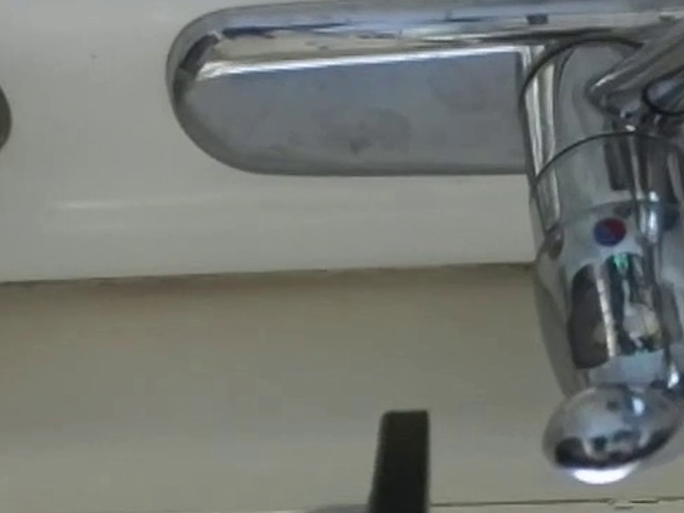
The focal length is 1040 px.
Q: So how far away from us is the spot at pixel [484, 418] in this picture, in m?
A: Around 0.350m
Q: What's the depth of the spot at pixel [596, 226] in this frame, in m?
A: Around 0.246m
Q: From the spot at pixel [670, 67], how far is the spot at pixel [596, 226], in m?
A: Around 0.040m
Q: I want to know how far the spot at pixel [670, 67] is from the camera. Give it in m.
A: Around 0.238m
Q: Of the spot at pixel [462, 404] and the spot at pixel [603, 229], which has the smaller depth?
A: The spot at pixel [603, 229]
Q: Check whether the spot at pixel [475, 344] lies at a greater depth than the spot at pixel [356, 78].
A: Yep
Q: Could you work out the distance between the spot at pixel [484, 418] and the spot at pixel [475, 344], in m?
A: Around 0.029m
